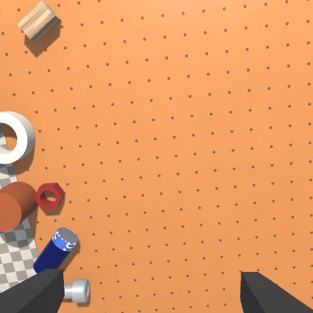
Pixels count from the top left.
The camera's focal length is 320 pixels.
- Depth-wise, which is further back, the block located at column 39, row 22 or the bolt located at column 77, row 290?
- the bolt
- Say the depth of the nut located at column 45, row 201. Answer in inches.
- roughly 14.0 in
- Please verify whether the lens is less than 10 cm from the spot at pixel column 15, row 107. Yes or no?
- no
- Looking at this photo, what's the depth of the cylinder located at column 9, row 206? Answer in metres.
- roughly 0.320 m
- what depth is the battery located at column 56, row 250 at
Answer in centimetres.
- roughly 34.4 cm
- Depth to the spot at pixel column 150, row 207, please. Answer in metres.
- roughly 0.359 m
